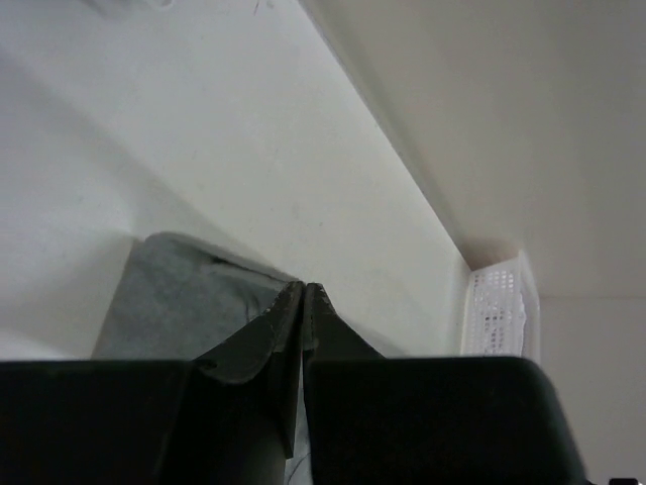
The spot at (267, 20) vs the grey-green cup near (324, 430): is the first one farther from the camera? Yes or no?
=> I don't see the grey-green cup anywhere in the frame.
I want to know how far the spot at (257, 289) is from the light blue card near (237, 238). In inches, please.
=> I don't see a light blue card.
